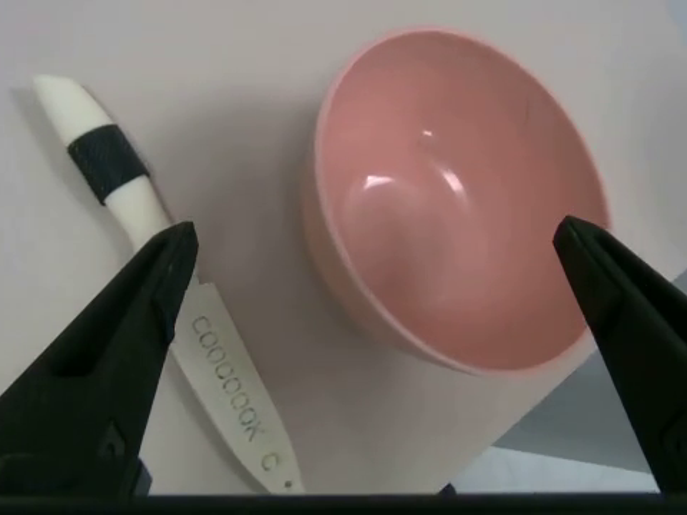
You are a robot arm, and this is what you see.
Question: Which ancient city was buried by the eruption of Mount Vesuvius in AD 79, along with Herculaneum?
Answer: Pompeii was buried by that eruption.

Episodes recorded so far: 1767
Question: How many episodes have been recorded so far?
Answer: So far, 1767 episodes have been recorded.

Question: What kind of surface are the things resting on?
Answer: A plain, pale, smooth surface

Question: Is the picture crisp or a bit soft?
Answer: It is a bit soft, with fine details slightly blurred.

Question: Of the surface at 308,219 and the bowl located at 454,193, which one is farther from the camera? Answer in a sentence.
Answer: The bowl located at 454,193 is further away.

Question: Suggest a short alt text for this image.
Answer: Gripper above a pink bowl and a white utensil

